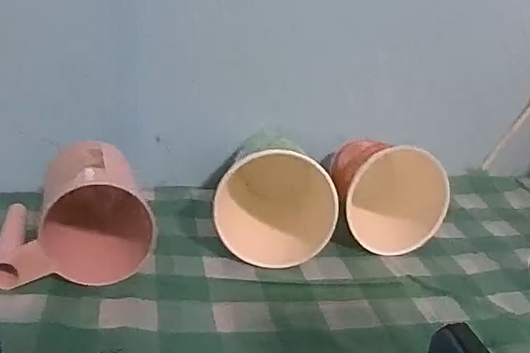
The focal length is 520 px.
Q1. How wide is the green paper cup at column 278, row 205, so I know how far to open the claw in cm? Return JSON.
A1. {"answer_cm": 9.0}

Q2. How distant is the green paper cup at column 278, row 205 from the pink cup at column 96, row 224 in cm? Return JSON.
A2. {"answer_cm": 14.1}

